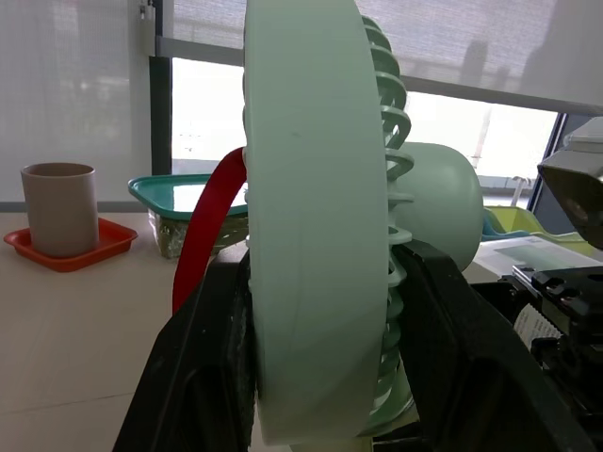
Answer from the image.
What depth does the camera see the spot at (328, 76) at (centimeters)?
6.5 centimeters.

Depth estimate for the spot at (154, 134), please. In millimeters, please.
669 millimeters.

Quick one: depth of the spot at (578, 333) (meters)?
0.124 meters.

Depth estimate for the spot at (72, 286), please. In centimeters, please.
37.6 centimeters.

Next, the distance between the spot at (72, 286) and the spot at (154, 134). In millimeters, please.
372 millimeters.

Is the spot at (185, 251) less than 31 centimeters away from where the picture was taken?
Yes.

